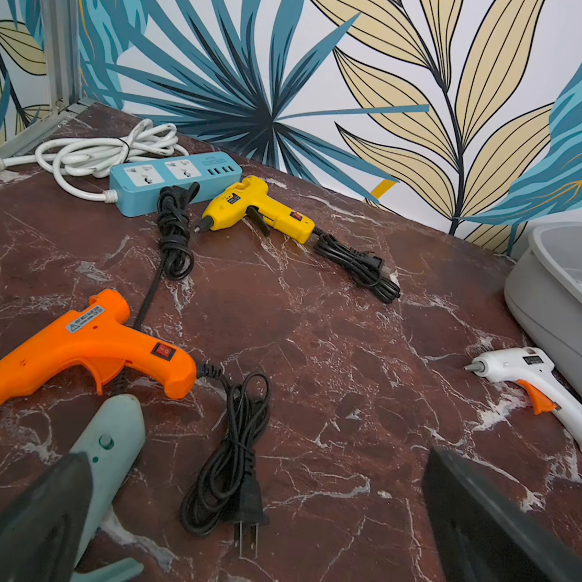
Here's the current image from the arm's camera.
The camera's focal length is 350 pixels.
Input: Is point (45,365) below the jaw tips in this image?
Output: no
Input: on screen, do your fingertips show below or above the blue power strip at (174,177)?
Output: below
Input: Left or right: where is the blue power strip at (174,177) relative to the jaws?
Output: left
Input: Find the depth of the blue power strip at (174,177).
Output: 0.403 metres
